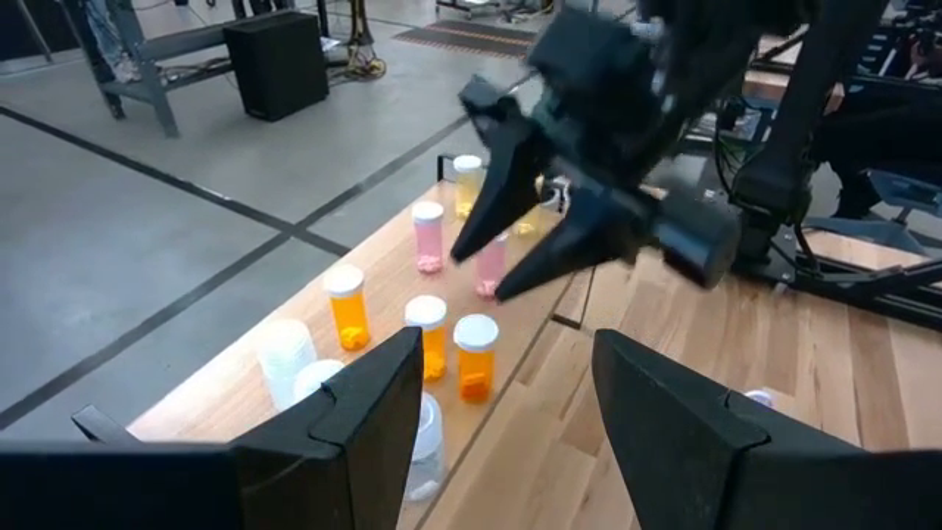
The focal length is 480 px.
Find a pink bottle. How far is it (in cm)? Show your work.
Pixel: (427, 211)
Endpoints: (427, 202), (427, 273)
Size in the image = 273 − 202 = 71 px
Real size ≈ 6.4 cm
Distance from the camera = focal length × real size ÷ size in the image = 480 × 6.4 ÷ 71 = 43.3 cm
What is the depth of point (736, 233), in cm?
23.7
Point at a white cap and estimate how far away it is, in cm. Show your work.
Pixel: (476, 329)
Endpoints: (454, 333), (498, 333)
Size in the image = 498 − 454 = 44 px
Real size ≈ 2.7 cm
Distance from the camera = focal length × real size ÷ size in the image = 480 × 2.7 ÷ 44 = 29.5 cm
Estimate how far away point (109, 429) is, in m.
0.27
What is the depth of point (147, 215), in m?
2.29
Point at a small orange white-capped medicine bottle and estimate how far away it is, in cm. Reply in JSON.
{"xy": [345, 277], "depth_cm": 33.2}
